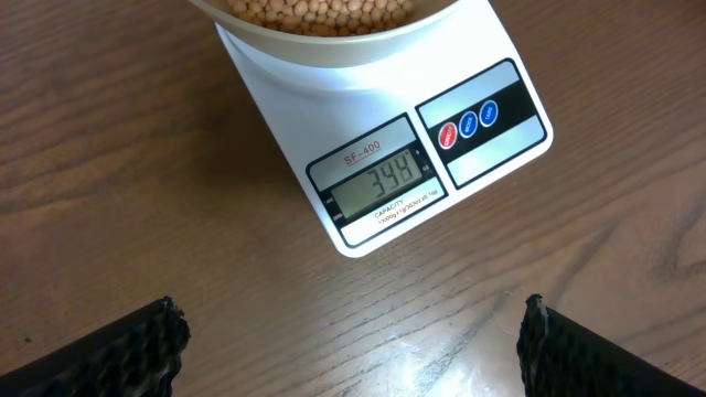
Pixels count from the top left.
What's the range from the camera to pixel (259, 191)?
around 0.215 m

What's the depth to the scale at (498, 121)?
around 0.218 m

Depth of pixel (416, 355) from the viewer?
around 0.218 m

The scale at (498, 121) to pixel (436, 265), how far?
around 0.096 m

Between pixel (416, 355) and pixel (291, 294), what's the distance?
around 0.085 m

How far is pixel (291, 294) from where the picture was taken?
around 0.217 m

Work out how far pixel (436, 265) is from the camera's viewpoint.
around 0.222 m

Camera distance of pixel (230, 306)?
around 0.215 m

